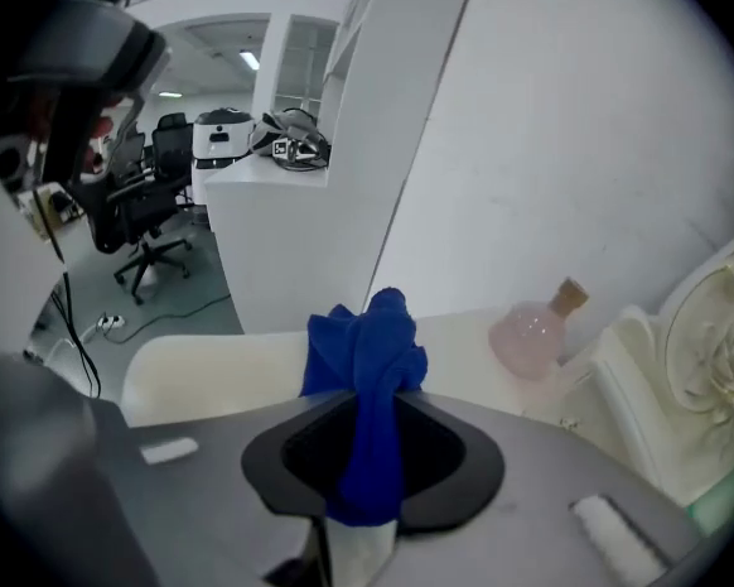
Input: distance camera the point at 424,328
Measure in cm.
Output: roughly 18.5 centimetres
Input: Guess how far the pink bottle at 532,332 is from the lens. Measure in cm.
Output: roughly 14.8 centimetres
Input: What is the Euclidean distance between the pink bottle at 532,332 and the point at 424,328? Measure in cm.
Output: roughly 11.1 centimetres
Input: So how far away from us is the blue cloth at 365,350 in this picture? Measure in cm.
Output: roughly 11.2 centimetres
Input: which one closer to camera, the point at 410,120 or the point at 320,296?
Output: the point at 410,120
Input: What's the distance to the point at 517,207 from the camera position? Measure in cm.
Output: roughly 25.5 centimetres
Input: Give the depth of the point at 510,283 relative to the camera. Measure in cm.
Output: roughly 28.2 centimetres
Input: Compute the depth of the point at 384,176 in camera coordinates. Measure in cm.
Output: roughly 53.6 centimetres
